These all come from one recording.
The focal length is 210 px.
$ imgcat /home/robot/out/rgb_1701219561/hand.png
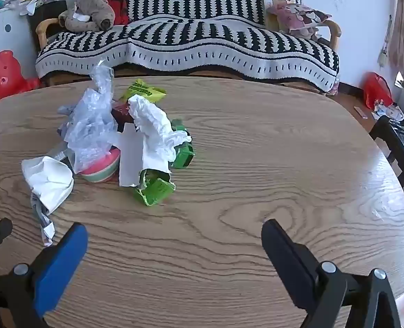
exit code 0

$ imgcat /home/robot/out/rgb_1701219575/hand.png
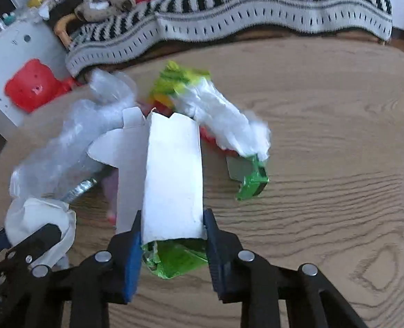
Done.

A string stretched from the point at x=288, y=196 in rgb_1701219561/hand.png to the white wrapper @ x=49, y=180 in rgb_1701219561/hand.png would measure twenty-nine centimetres.
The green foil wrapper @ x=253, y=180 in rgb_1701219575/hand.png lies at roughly sixteen centimetres from the camera.
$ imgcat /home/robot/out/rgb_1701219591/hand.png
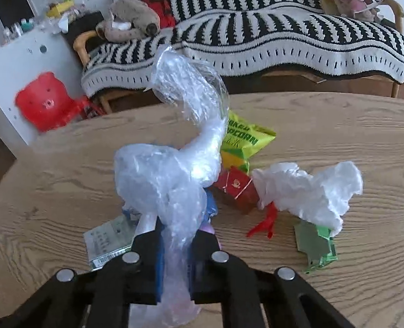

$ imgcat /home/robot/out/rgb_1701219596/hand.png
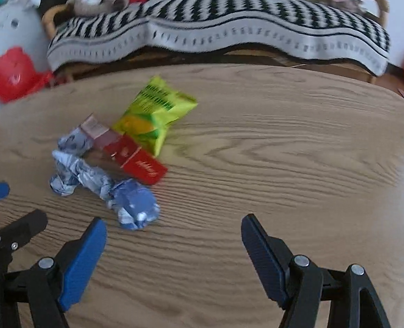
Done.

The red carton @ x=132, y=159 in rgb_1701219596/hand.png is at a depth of sixteen centimetres.
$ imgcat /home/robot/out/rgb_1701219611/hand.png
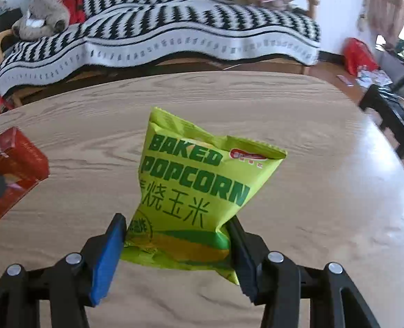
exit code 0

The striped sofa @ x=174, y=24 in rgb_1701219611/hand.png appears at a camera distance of seventy centimetres.
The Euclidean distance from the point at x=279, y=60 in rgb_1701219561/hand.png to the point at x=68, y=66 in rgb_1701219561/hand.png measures one hundred five centimetres.
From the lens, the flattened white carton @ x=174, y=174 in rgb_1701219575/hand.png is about twelve centimetres away.
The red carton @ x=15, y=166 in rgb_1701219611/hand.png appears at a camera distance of twelve centimetres.
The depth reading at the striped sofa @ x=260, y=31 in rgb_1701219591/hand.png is sixty-seven centimetres.
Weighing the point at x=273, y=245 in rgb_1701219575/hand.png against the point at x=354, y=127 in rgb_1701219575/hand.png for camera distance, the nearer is the point at x=273, y=245 in rgb_1701219575/hand.png.
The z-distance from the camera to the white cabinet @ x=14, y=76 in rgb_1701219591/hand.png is eighty-three centimetres.
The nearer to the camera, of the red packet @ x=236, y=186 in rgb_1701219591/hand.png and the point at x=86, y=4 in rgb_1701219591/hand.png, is the red packet @ x=236, y=186 in rgb_1701219591/hand.png.
